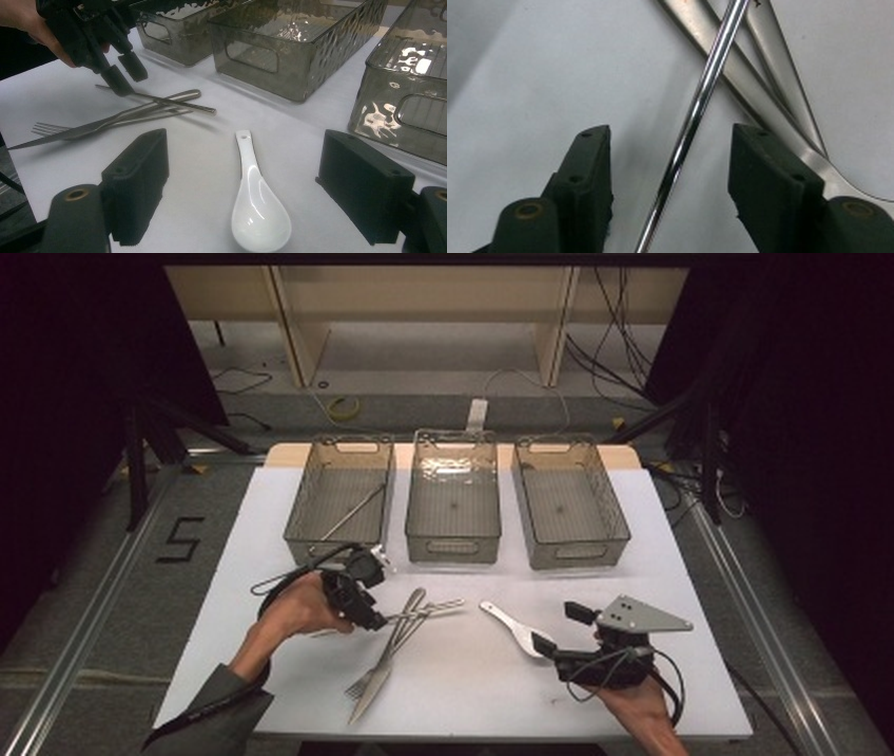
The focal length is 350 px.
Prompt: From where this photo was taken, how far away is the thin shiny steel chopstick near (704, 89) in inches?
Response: That's 5.0 inches.

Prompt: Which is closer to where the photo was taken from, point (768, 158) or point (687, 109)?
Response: It's point (768, 158).

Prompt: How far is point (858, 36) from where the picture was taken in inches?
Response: The camera is 5.4 inches from point (858, 36).

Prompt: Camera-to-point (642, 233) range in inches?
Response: Looks like 5.0 inches.

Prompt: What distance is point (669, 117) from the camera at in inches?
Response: The depth is 5.0 inches.

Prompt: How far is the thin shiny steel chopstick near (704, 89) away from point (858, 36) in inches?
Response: Roughly 2.5 inches.

